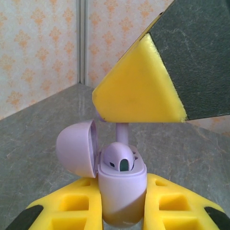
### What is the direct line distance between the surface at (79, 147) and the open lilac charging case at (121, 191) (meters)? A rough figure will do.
0.02 meters.

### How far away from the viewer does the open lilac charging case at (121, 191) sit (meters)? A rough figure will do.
0.07 meters.

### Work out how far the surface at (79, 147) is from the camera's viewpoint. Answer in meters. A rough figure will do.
0.07 meters.

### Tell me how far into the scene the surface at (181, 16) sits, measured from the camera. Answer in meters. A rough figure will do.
0.06 meters.

